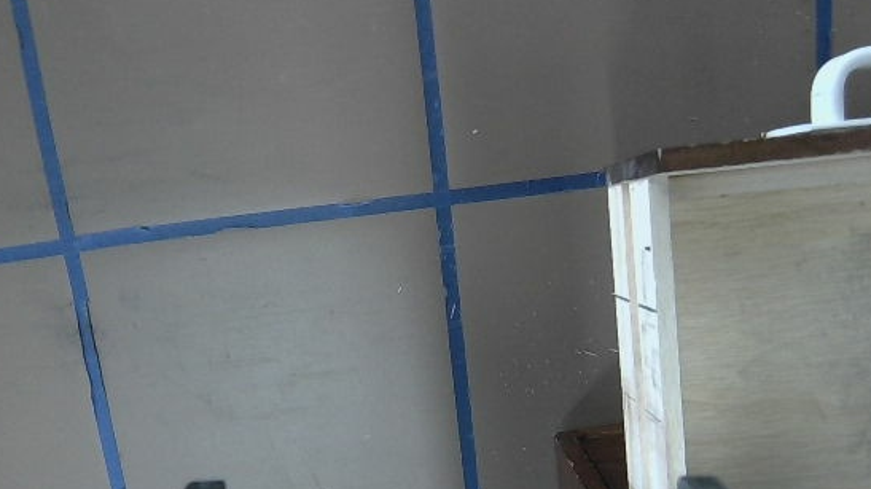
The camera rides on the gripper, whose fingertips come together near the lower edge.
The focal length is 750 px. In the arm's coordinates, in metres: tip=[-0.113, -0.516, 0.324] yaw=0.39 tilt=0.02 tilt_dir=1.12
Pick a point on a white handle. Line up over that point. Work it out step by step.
White handle: at (825, 107)
Spot straight below the gripper: (419, 269)
Offset right in the picture: about 0.170 m
Offset up in the picture: about 0.088 m
Picture right, in the arm's axes = (cos(yaw), sin(yaw)) = (cos(0.39), sin(0.39)) = (0.925, 0.380)
Picture up, in the arm's axes = (-sin(yaw), cos(yaw)) = (-0.380, 0.925)
Move = offset right * picture right + offset up * picture up = 0.170 * (0.925, 0.380) + 0.088 * (-0.380, 0.925) = (0.124, 0.146) m
New position = tip + move = (-0.113, -0.516) + (0.124, 0.146) = (0.011, -0.370) m
Length of the move = sqrt(0.124^2 + 0.146^2) = 0.192 m
Lined up already (within 0.02 m)? 0.192 >= 0.02, so no
